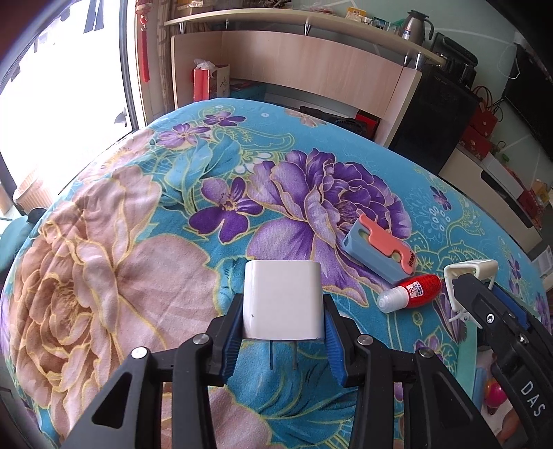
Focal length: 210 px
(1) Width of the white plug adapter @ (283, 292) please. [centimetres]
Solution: approx. 4.0 cm
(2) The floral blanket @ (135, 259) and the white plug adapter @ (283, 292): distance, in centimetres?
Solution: approx. 12.4 cm
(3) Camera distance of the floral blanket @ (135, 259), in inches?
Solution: approx. 5.6 in
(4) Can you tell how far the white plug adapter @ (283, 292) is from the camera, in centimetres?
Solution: approx. 10.4 cm
